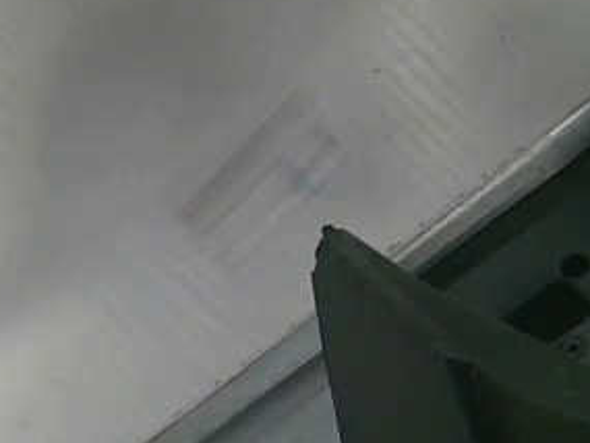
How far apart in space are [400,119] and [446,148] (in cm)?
1.2

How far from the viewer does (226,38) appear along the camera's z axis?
6.81 inches

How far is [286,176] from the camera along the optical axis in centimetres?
18.7

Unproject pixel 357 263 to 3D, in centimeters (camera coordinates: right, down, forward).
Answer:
(0.9, 0.6, 13.0)

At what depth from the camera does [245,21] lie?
0.172m

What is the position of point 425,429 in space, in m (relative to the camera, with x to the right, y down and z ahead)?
(0.014, 0.024, 0.098)

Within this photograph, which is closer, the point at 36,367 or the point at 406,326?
the point at 406,326

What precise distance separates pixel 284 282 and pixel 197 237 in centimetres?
2.4

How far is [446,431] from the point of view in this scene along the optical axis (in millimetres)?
92

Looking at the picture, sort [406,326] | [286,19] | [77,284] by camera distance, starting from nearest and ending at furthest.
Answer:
[406,326]
[286,19]
[77,284]

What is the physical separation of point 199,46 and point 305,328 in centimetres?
7.6

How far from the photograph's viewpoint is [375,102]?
180 mm

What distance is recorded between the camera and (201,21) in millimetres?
171

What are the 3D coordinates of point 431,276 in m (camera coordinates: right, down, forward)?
(0.032, 0.013, 0.202)

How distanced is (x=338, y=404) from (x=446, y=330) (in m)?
0.042

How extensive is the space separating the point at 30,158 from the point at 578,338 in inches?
5.41

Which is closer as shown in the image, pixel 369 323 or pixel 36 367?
pixel 369 323

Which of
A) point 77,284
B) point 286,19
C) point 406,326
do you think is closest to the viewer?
point 406,326

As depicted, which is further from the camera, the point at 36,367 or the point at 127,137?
the point at 36,367

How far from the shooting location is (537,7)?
0.565ft

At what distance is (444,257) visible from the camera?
0.657ft

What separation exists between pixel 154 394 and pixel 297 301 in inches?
1.84

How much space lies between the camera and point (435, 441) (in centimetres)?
9.5
